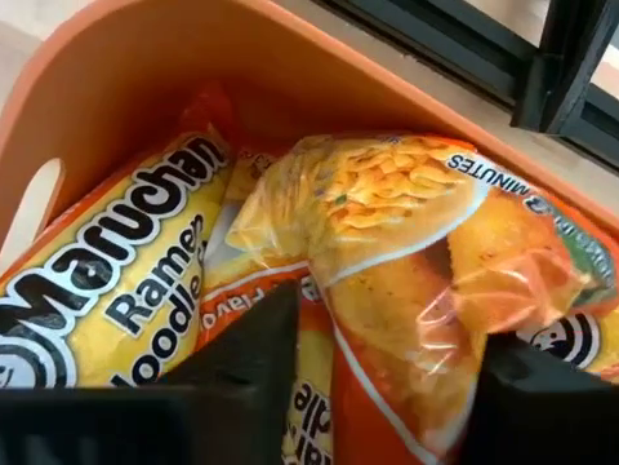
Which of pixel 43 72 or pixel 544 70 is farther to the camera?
pixel 544 70

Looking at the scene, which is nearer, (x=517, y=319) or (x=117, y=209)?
(x=517, y=319)

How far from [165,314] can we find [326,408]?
4.1 centimetres

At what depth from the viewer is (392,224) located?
0.078 meters

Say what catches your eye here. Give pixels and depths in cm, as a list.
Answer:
- orange packet [413, 246]: 7.6 cm

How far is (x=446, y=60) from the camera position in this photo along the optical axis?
0.494ft

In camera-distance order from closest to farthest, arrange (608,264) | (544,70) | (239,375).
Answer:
1. (239,375)
2. (608,264)
3. (544,70)

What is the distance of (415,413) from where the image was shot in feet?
0.229

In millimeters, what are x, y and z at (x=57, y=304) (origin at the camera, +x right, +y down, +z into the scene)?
(-49, 14, 82)

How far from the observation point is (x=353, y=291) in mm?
76

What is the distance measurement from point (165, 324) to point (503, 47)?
14.5cm

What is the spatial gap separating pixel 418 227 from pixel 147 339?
6.0cm

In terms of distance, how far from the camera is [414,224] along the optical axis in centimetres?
7.7

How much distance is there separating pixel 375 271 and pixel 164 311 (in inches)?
1.89

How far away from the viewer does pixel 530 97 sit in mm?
147

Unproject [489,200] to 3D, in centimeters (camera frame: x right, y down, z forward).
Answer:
(3.4, -0.6, 7.9)

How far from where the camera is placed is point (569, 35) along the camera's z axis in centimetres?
13.8

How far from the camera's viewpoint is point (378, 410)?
0.073m
